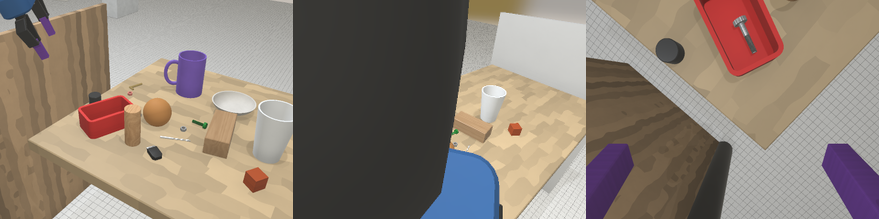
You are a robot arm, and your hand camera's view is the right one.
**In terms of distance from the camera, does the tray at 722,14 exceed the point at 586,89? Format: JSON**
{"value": false}

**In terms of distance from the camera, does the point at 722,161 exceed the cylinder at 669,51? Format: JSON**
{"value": true}

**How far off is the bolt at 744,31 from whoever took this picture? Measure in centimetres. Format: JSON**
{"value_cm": 26.0}

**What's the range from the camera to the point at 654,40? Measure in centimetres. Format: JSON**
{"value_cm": 28.5}

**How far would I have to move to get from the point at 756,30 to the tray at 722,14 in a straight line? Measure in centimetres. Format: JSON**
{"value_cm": 5.3}

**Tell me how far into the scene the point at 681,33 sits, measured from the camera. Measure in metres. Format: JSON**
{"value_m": 0.281}

